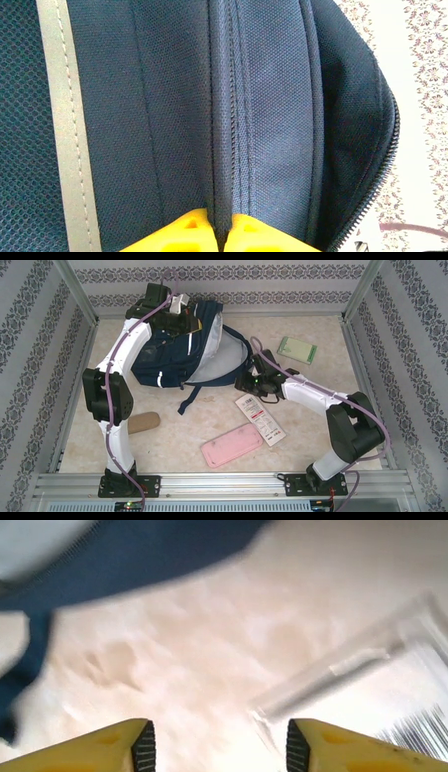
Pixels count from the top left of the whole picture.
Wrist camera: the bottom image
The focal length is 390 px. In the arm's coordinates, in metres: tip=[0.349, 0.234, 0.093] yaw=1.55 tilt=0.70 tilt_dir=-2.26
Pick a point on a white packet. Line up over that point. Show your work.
White packet: at (417, 685)
Where the gripper would land: (325, 672)
Gap right in the picture: about 0.034 m
Gap up in the picture: about 0.000 m
Picture right, in the arm's axes = (cos(yaw), sin(yaw)) = (cos(1.55), sin(1.55)) = (0.021, 1.000)
Picture up, in the arm's axes = (-sin(yaw), cos(yaw)) = (-1.000, 0.021)
Move = gap right * picture right + gap up * picture up = 0.034 * (0.021, 1.000) + 0.000 * (-1.000, 0.021) = (0.001, 0.034) m
Goal = tip + move = (0.349, 0.234) + (0.001, 0.034) = (0.350, 0.268) m
Length of the move = sqrt(0.001^2 + 0.034^2) = 0.034 m
Lined up before moving (within 0.02 m)? 0.034 >= 0.02, so no
